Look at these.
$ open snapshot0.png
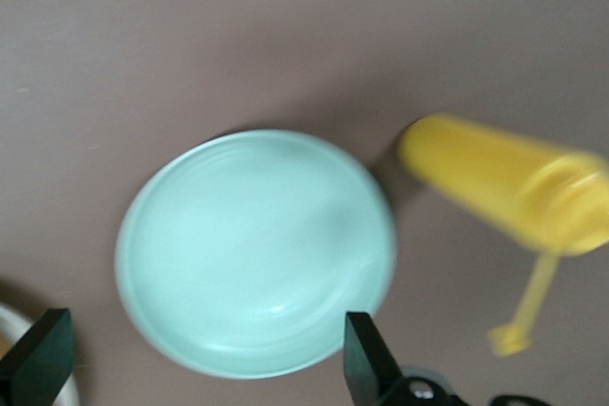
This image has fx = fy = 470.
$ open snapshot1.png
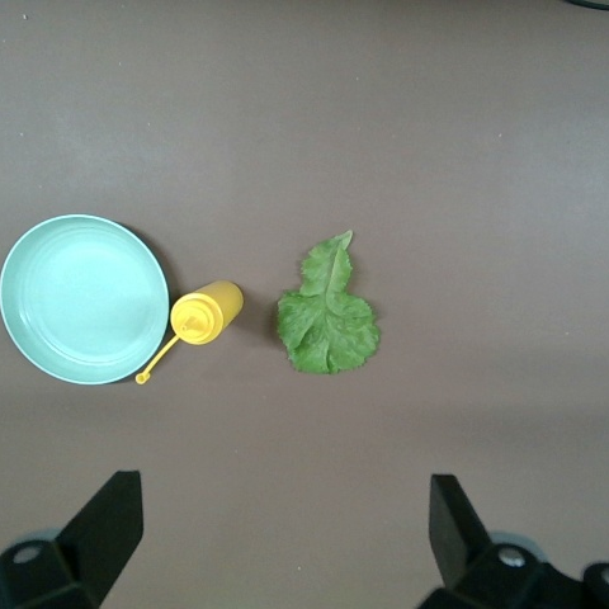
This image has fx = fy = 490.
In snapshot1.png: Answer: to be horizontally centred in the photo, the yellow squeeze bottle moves right.
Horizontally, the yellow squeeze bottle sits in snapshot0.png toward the right.
